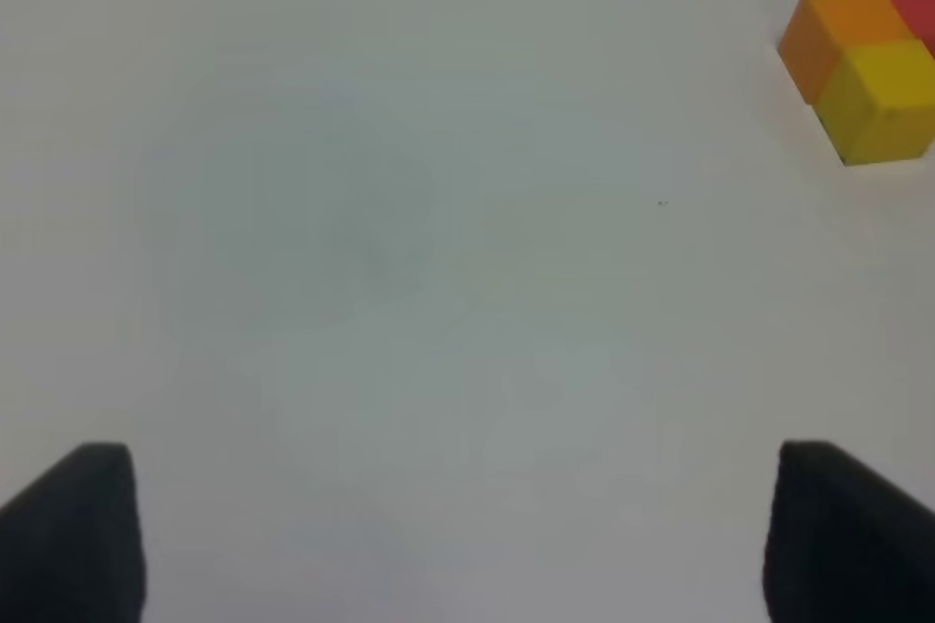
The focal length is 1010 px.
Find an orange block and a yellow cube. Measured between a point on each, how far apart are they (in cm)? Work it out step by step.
Orange block: at (834, 19), depth: about 46.8 cm
Yellow cube: at (885, 102), depth: about 43.7 cm
Gap in the image plane: about 4.3 cm
Depth gap = 46.8 - 43.7 = 3.1 cm
Total distance = sqrt(gap in the image plane^2 + depth gap^2) = sqrt(4.3^2 + 3.1^2) = 5.3 cm
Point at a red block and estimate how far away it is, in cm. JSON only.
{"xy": [925, 2], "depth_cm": 47.5}
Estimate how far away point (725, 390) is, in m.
0.395
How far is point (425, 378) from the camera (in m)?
0.393
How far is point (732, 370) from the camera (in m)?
0.400
